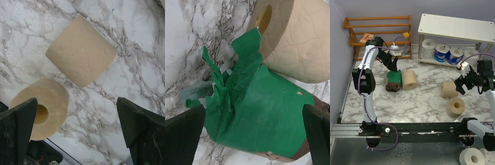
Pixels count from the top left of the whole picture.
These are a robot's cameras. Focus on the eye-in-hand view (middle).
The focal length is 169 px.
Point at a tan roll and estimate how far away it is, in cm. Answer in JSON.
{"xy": [308, 38], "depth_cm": 18.0}
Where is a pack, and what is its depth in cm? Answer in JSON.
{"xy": [260, 111], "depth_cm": 18.2}
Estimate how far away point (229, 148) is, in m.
0.291
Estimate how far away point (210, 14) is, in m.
0.237
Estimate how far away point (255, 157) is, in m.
0.315
